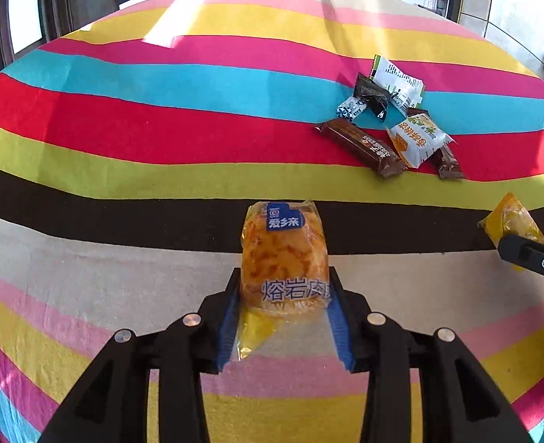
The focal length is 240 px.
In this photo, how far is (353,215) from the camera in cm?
16.0

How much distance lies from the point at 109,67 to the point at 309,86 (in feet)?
0.808

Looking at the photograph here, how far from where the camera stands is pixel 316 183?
0.179 m

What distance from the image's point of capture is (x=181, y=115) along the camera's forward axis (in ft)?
0.694

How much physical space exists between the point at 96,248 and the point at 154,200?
0.061 metres

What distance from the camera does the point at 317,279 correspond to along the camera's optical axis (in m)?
0.092

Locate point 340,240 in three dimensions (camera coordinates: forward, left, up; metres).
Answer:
(0.148, -0.043, -0.012)

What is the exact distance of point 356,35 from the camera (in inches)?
8.13

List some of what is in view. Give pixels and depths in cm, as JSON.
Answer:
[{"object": "blue label", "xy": [284, 217], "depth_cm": 10.7}, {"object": "small black wrapped sweet", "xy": [372, 94], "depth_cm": 21.1}, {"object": "brown rectangular chocolate bar wrapper", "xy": [361, 147], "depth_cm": 18.9}, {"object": "striped tabletop", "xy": [131, 122], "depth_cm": 19.7}]

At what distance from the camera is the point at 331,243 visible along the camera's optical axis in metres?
0.146

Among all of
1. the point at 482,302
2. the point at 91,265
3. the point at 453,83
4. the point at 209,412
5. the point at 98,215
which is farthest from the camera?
the point at 453,83

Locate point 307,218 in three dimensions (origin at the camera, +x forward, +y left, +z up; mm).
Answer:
(108, -16, 1)

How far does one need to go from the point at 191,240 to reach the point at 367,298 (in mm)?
113

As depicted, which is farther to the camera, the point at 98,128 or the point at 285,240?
the point at 98,128

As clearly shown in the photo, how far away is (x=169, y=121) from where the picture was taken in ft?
0.680

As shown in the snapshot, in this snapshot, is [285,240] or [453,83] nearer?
[285,240]

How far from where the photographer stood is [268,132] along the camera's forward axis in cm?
21.7

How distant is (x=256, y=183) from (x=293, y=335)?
4.41 inches
